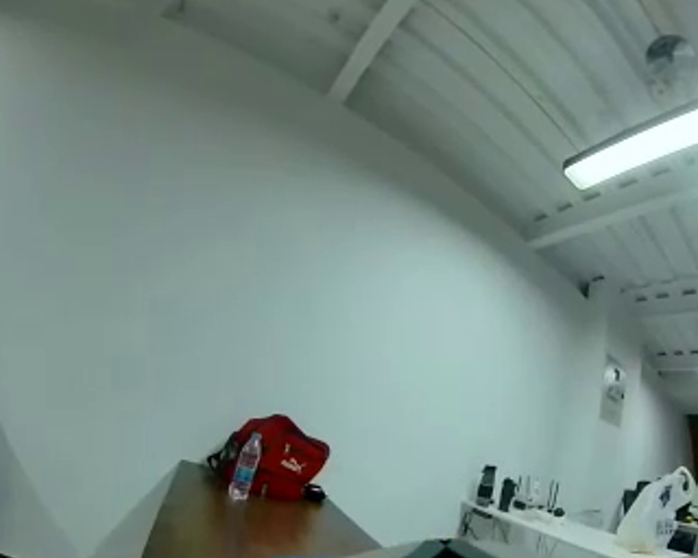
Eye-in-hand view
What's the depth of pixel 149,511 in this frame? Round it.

42 in.

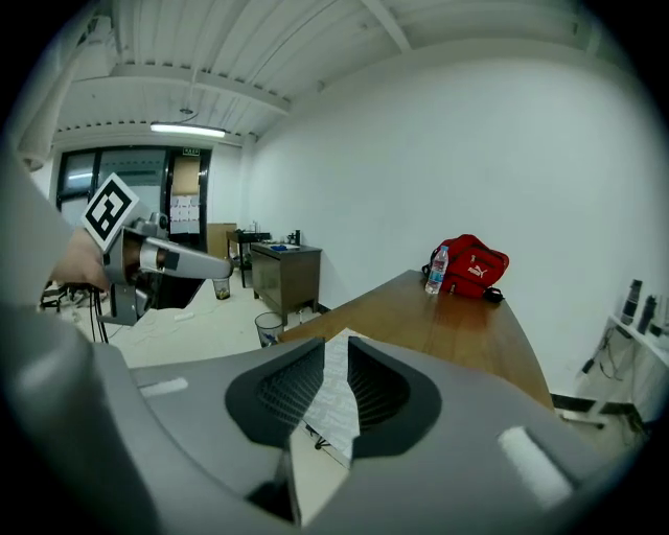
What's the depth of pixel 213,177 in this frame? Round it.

101 in.

